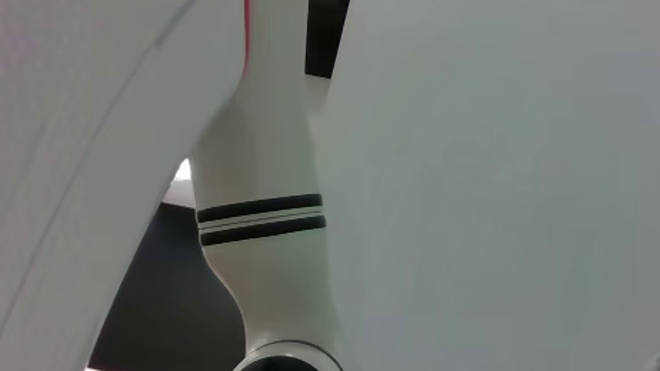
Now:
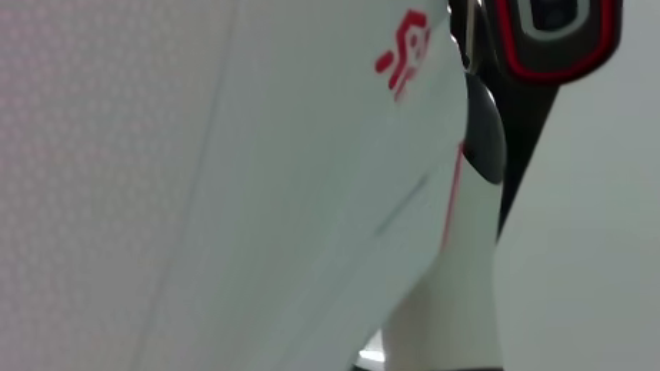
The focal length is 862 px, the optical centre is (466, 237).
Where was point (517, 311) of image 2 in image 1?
[364, 131]
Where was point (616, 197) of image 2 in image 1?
[449, 0]
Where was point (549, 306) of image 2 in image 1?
[395, 121]
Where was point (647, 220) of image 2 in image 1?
[483, 21]
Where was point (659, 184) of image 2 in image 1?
out of view
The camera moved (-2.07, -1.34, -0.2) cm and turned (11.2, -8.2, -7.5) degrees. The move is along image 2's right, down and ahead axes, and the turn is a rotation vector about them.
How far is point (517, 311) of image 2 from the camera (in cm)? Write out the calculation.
In image 1: (364, 131)
Lens distortion: small
Without the rotation = (364, 131) rotated by (-11.2, 8.2, 7.5) degrees = (492, 296)
Disparity in x = 492 - 517 = -25 px
Pixels from centre = 492 - 466 = 26 px
Depth = (focal length * move right - pixels from centre * move ahead) / disparity = (862 * (-2.07) - 26 * (-0.2)) / (-25) = (-1784.34 - (-5.2)) / (-25) = -1779.14 / (-25) = 71.2 cm
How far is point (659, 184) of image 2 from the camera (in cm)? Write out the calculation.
In image 1: out of view, so can't triangulate
Depth ~ 72.8 cm
